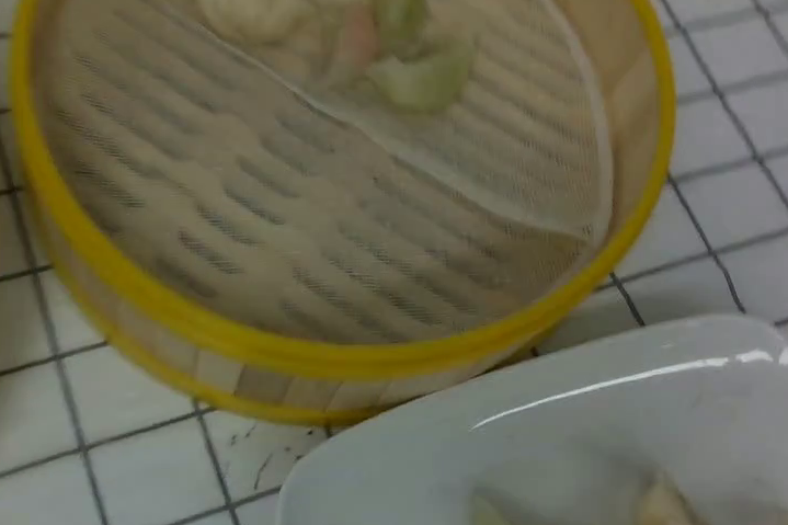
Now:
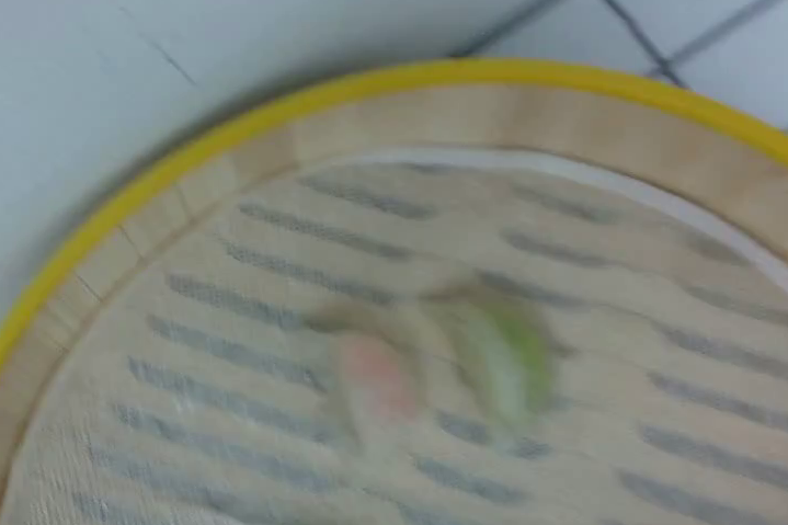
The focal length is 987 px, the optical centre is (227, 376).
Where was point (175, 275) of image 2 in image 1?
out of view
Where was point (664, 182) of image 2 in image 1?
out of view
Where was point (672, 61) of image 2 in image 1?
out of view
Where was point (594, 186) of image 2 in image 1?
out of view
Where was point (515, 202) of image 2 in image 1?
out of view
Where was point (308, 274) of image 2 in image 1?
out of view
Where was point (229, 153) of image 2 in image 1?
out of view
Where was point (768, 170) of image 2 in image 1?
out of view
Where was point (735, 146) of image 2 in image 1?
out of view
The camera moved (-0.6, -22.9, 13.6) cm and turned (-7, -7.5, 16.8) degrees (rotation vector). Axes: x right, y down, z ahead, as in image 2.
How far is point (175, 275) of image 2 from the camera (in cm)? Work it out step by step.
Match in image 1: out of view, so can't triangulate
Depth ≈ 28.1 cm
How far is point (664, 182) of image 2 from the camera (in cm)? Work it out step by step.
Match in image 1: out of view, so can't triangulate
Depth ≈ 26.3 cm
